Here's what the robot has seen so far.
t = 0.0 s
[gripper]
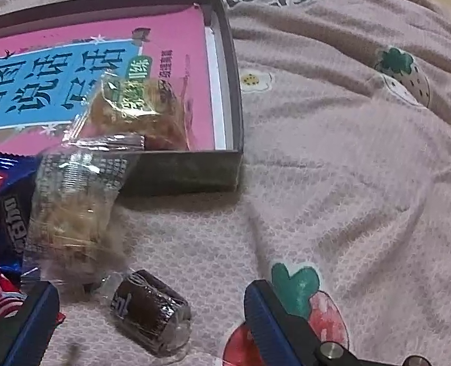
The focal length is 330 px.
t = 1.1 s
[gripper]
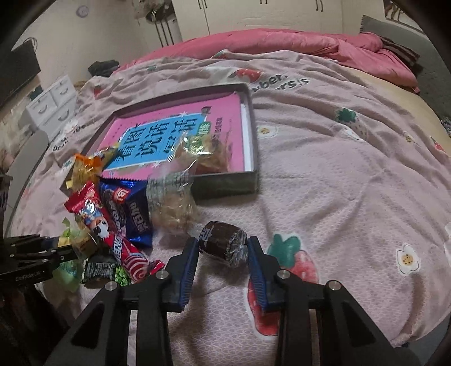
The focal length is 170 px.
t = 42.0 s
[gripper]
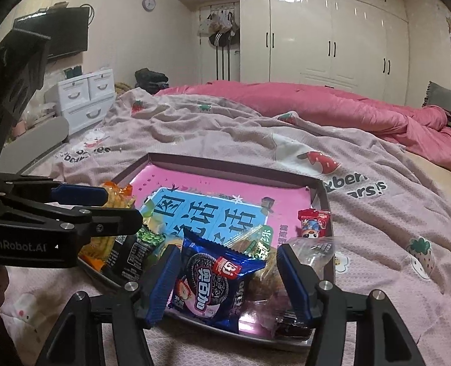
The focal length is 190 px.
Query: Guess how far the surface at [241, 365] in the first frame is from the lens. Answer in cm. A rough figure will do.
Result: 12
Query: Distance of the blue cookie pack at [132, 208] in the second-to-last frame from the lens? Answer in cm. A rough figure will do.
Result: 14
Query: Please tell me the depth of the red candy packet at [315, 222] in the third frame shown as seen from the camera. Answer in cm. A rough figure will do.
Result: 18
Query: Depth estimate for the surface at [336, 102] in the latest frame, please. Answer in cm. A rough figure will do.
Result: 61
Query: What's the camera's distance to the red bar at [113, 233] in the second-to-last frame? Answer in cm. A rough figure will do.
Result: 13
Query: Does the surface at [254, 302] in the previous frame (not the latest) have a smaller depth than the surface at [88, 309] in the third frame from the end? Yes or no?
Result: Yes
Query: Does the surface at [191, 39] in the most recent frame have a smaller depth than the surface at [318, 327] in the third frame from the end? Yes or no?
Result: No
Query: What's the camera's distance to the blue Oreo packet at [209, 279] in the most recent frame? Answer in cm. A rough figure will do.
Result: 13
